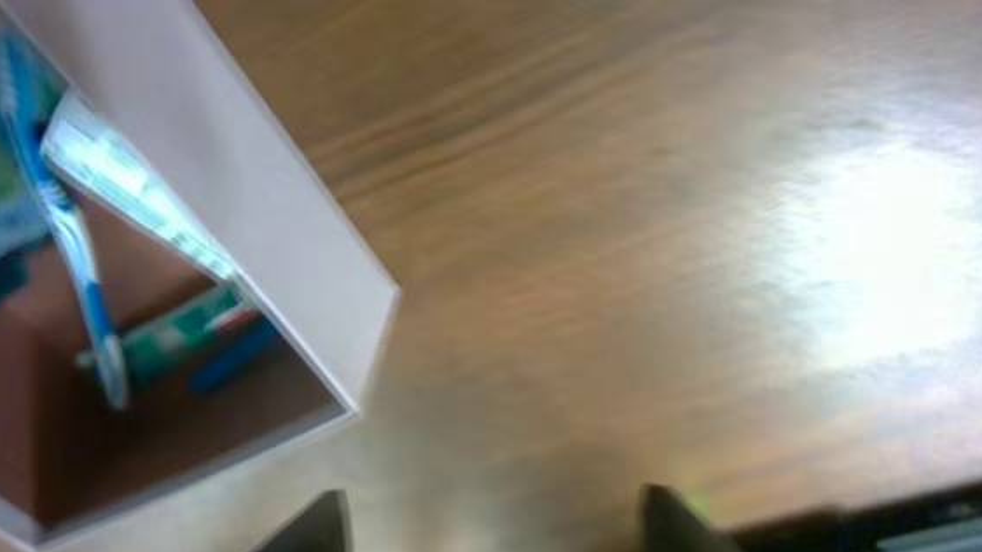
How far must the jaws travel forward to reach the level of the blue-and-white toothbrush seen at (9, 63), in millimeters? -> Something like 152 millimeters.
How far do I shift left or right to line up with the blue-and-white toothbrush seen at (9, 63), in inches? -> Roughly 6.8 inches left for the blue-and-white toothbrush seen at (9, 63).
